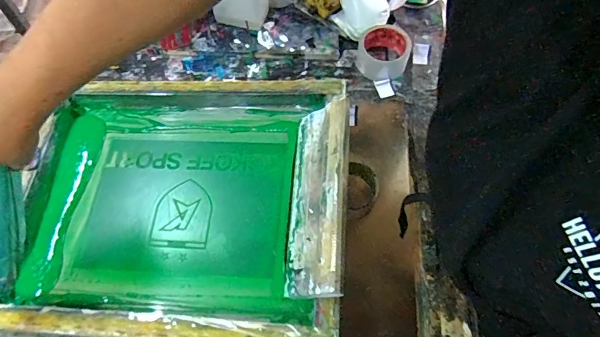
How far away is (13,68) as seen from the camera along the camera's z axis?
1.087 ft

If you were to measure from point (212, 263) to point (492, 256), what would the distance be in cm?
40.1

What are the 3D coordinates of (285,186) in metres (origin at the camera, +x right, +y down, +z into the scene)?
(-0.023, 0.028, 0.643)

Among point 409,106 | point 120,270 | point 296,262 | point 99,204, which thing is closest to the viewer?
point 296,262

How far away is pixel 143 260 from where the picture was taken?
0.601 meters

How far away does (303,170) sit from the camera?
59.5cm

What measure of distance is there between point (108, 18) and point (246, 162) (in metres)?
0.368

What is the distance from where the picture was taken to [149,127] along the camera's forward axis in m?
0.708

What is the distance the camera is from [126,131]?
2.327 feet

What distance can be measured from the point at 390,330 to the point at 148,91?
540 mm

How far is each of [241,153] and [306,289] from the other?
259 millimetres

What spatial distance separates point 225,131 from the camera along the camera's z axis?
2.267 ft

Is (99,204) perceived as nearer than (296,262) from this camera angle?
No

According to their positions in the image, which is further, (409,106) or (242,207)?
(409,106)

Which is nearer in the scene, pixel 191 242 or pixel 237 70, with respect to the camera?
pixel 191 242

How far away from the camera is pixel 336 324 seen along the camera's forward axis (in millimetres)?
500

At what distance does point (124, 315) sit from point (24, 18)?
1782 millimetres

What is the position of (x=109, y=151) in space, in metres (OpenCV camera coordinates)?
(-0.326, -0.028, 0.696)

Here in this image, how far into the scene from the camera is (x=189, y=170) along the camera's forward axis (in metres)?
0.663

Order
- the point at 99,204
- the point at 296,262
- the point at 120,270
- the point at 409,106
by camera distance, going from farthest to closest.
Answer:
the point at 409,106
the point at 99,204
the point at 120,270
the point at 296,262

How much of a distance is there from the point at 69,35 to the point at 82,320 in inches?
14.95

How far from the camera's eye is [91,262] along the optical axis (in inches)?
23.90

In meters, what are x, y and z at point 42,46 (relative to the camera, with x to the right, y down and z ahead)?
(-0.208, -0.099, 0.326)
